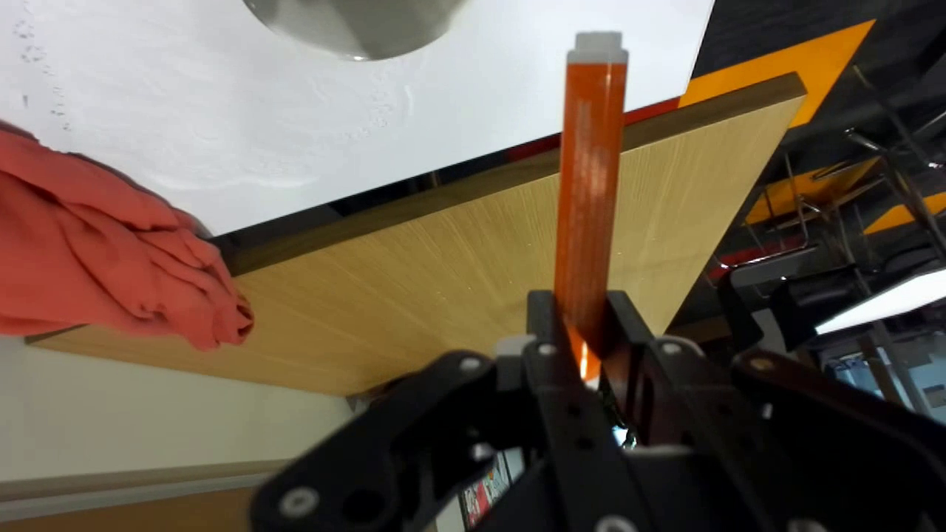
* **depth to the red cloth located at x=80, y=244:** 0.382 m
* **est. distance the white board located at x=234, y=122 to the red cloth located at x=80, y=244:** 0.138 m
